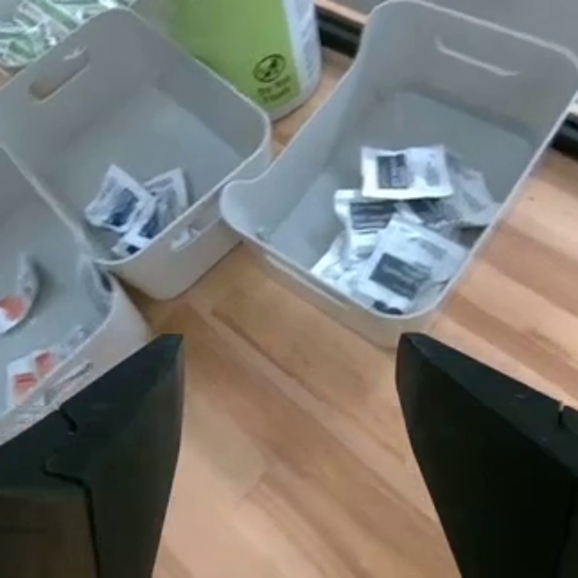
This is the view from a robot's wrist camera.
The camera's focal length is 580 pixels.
Looking at this picture, how long is the white packet located at 406,173? Answer: 56 millimetres
i need the depth for the white packet located at 406,173 Answer: 387 millimetres
